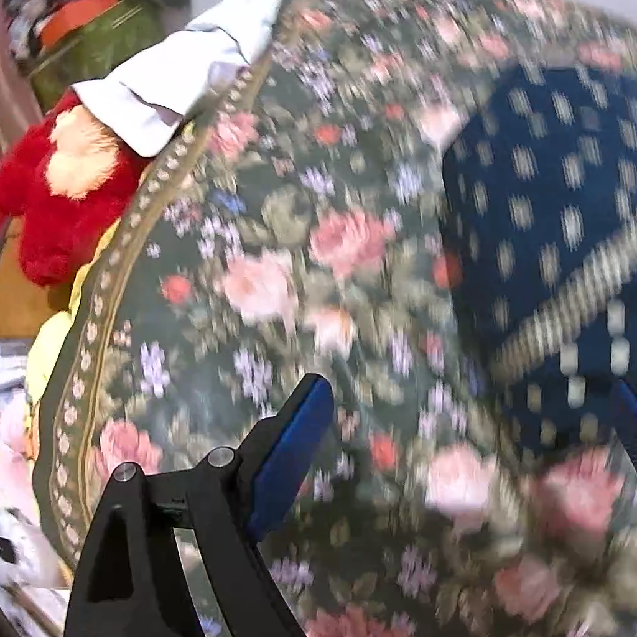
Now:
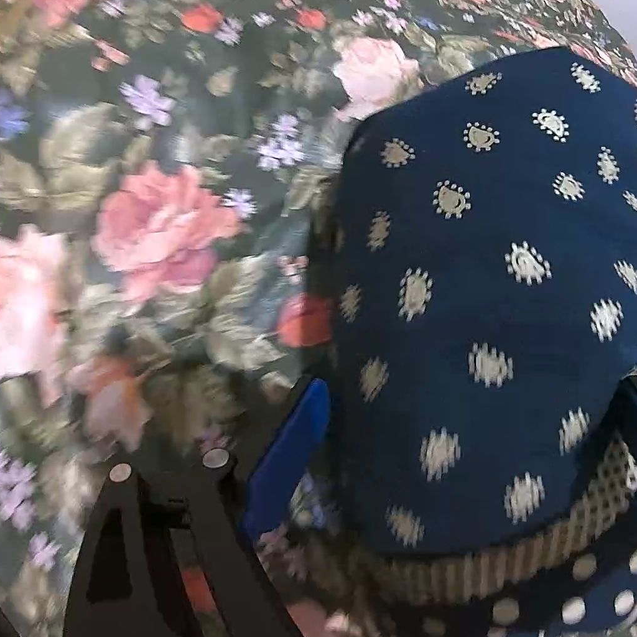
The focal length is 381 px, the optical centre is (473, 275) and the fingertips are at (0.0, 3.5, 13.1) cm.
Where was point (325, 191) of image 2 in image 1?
[440, 197]
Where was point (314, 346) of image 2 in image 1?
[457, 284]
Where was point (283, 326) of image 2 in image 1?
[437, 273]
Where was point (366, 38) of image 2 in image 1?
[431, 110]
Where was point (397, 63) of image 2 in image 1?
[456, 119]
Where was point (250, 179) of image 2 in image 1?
[394, 205]
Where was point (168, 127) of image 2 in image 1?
[335, 192]
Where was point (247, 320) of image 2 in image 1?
[414, 276]
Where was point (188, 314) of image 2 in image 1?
[377, 279]
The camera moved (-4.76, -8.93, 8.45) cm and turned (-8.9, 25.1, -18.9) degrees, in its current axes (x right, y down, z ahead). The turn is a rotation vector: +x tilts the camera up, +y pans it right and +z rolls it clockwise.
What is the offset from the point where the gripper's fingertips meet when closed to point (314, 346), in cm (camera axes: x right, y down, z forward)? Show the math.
In image 1: (457, 284)
Lens distortion: significant, but it mostly cancels in the depth
Without the rotation = (457, 284) rotated by (8.9, -25.1, 18.9) degrees = (285, 185)
Shift in y = 185 - 346 = -161 px
Pixels from centre = 185 - 275 = -90 px
Depth = (focal length * move down - pixels from centre * move ahead) / shift = (381 * (-8.93) - (-90) * 8.45) / (-161) = (-3402.33 - (-760.5)) / (-161) = -2641.83 / (-161) = 16.4 cm
Right of the camera ≈ -7.4 cm
Down from the camera ≈ 3.3 cm
Offset = (right, down, depth) - fingertips = (-7.4, 3.3, 16.4) - (0.0, 3.5, 13.1) = (-7.4, -0.2, 3.3) cm
Is that point where the fingertips would close? no
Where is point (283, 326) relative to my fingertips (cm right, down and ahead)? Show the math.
In image 1: (437, 273)
Lens distortion: significant, but it mostly cancels in the depth
Without the rotation = (437, 273) rotated by (8.9, -25.1, 18.9) degrees = (264, 164)
Shift in y = 164 - 326 = -162 px
Pixels from centre = 164 - 275 = -111 px
Depth = (focal length * move down - pixels from centre * move ahead) / shift = (381 * (-8.93) - (-111) * 8.45) / (-162) = (-3402.33 - (-937.95)) / (-162) = -2464.38 / (-162) = 15.2 cm
Right of the camera ≈ -8.3 cm
Down from the camera ≈ 2.3 cm
Offset = (right, down, depth) - fingertips = (-8.3, 2.3, 15.2) - (0.0, 3.5, 13.1) = (-8.3, -1.2, 2.1) cm
Is that point where the fingertips would close? no
